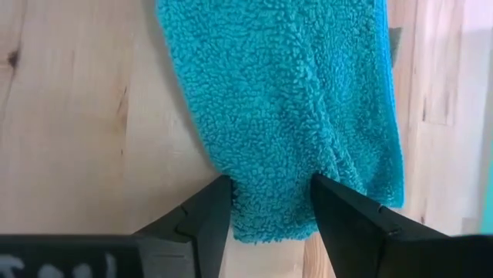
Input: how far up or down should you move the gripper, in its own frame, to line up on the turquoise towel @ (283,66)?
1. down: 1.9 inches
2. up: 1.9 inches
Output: 2
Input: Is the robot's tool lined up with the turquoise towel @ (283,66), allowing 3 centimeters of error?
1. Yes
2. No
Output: 2
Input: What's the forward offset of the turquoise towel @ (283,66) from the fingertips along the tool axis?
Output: 0.4 inches
